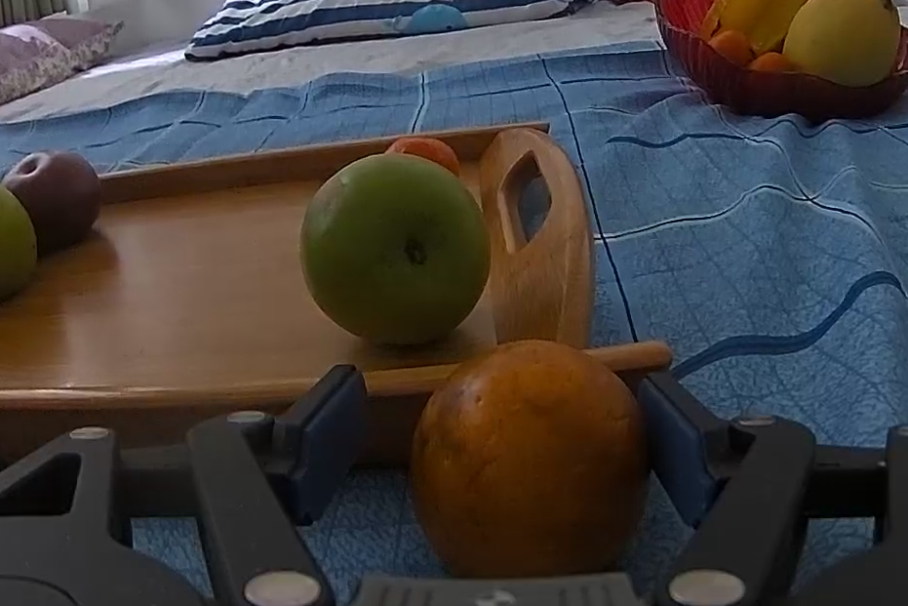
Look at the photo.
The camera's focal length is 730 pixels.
1. Would the wooden tray seen at (183, 313) be on the left or right hand side of a person looking over the camera's shoulder?
left
2. If the photo were flipped upside down, which of the green apple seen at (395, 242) or the dull orange fruit seen at (531, 445) would end up nearer the bottom edge?
the green apple
3. With pixel rows counted downward from the top edge, which has the smaller row number, the dull orange fruit seen at (531, 445) or the green apple?
the green apple
4. With fake shallow focus locked on the nearest part of the scene, which of the dull orange fruit seen at (531, 445) or the green apple would look crisper?
the dull orange fruit
